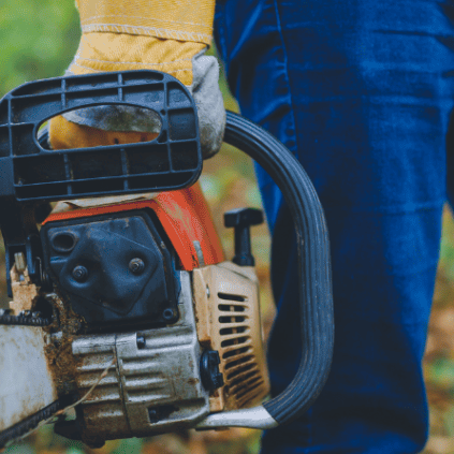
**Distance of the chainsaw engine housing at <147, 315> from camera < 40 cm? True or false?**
False.

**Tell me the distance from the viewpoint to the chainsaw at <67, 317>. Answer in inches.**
24.6

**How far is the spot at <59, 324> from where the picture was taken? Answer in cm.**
62.5

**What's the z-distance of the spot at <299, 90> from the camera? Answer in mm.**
662

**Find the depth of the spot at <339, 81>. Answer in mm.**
653

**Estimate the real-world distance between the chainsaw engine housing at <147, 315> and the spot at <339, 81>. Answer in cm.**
25.1

